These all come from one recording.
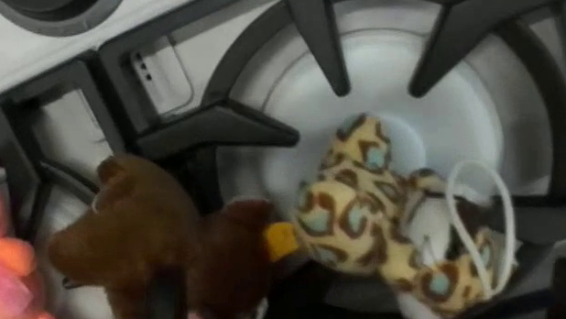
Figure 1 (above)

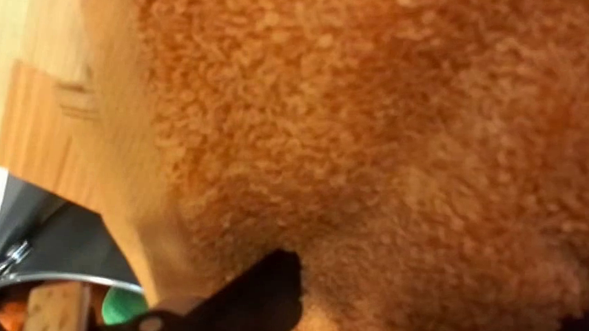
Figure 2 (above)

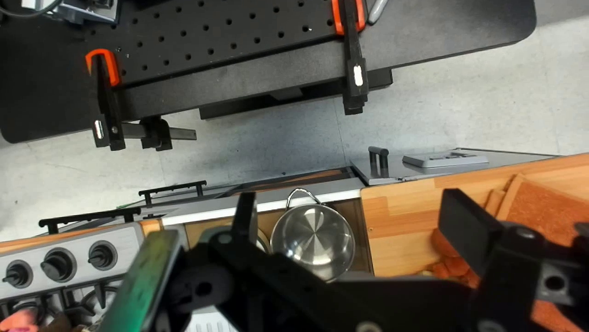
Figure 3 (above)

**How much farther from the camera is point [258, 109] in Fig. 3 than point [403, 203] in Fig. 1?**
92.9 centimetres.

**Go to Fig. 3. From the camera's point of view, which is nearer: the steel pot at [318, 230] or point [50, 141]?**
The steel pot at [318, 230].

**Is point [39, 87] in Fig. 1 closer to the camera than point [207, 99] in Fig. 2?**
Nope.

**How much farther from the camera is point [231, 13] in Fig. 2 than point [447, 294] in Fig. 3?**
2.5 centimetres.

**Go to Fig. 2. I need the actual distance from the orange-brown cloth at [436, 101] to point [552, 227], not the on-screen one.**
3.7 centimetres.

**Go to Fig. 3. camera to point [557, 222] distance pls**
45.6 centimetres.

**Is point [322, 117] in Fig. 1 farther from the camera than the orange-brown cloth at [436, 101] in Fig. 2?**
Yep.

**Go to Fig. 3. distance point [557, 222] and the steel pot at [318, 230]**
32.9 centimetres.

